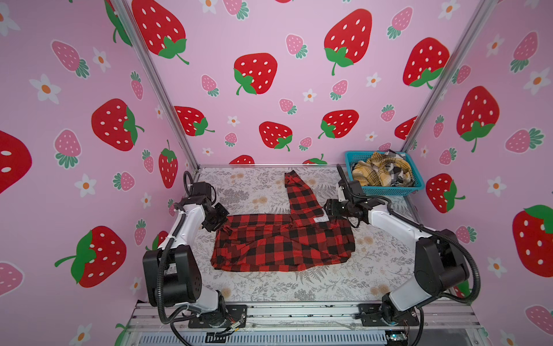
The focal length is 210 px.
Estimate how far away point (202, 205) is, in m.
0.624
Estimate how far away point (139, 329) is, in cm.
73.3
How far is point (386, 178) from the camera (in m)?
1.040
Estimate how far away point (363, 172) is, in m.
1.059
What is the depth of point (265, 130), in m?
1.098
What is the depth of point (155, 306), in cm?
43.9
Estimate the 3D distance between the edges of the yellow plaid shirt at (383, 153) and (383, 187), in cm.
21.4
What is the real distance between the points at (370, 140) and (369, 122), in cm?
11.3
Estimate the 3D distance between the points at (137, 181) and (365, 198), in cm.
82.2
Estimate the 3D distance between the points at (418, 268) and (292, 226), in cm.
55.3
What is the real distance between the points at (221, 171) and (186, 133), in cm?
26.8
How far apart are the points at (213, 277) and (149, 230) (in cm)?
31.4
